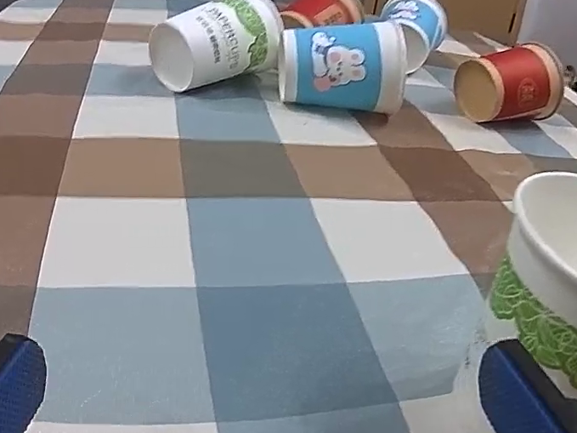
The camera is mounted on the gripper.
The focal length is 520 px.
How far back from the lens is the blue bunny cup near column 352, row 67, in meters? 0.355 m.
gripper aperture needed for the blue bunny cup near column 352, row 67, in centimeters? 6.0 cm.
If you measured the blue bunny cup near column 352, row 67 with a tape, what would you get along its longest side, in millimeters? 90 mm.
